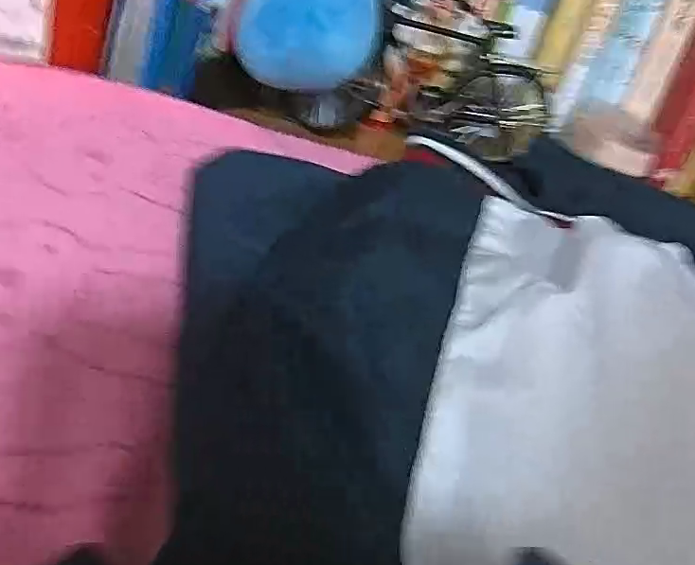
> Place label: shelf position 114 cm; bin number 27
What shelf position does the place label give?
The label gives a shelf position of 114 cm.
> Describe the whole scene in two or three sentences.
A dark navy cloth item with a white section and a thin white cord-like strip lies across a pink, slightly creased surface. Behind it are a round blue object, a small model bicycle and a row of colourful book spines. The picture is tilted and rather blurry.
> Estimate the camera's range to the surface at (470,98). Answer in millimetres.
411 millimetres
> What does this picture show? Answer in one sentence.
A dark and white piece of fabric lies on a pink surface, with a round blue object, a small model bicycle and a row of books behind it.
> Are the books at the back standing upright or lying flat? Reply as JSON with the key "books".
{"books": "standing upright"}
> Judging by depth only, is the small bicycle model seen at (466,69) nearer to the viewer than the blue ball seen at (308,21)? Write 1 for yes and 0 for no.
0
